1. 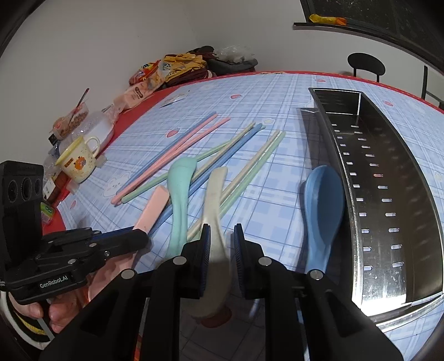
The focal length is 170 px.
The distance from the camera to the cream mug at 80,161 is 28.4 cm.
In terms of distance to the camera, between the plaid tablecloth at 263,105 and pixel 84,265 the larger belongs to the plaid tablecloth at 263,105.
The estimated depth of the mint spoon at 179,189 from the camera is 17.6 cm.
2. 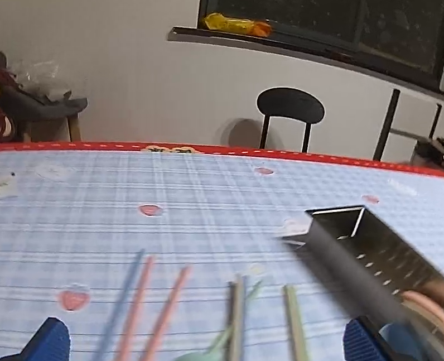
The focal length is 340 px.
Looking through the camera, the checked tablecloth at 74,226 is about 34.1 cm away.
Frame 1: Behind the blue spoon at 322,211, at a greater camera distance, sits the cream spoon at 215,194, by 4.6 cm.
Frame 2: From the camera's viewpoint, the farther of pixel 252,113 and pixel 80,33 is pixel 252,113.
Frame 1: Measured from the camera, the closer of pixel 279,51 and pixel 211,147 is pixel 211,147.
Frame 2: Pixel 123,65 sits 116.8 cm from the camera.
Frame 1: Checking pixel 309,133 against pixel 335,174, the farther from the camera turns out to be pixel 309,133.
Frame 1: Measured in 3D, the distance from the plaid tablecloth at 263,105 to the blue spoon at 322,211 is 22.4 cm.
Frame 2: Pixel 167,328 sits 24.2 cm from the camera.
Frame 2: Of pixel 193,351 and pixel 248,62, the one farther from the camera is pixel 248,62.
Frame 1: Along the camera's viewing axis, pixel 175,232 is 14.7 cm out.
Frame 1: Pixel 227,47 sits 80.6 cm from the camera.
